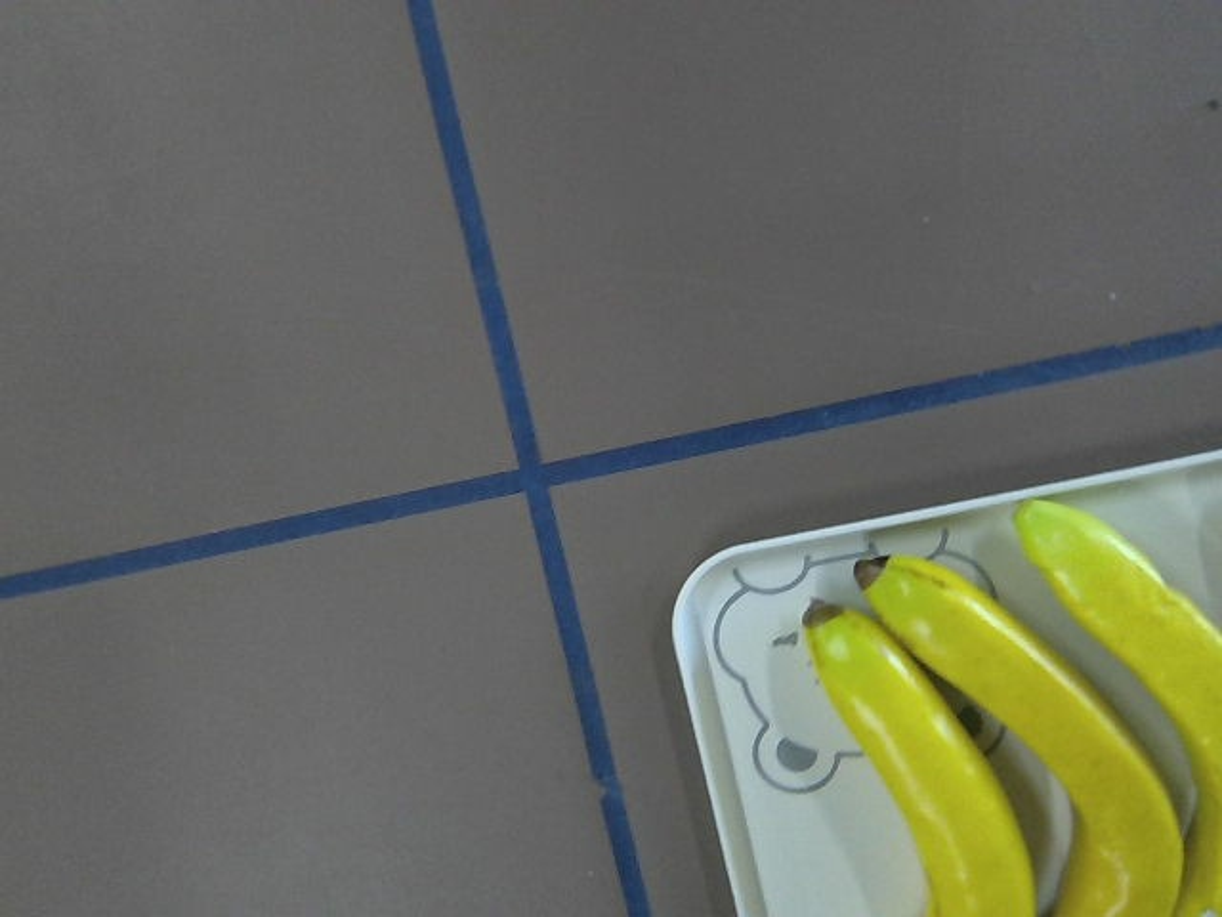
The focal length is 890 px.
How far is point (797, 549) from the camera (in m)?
0.36
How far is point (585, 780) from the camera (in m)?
0.38
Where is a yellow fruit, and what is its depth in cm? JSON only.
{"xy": [940, 778], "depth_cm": 33.3}
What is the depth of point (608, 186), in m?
0.35
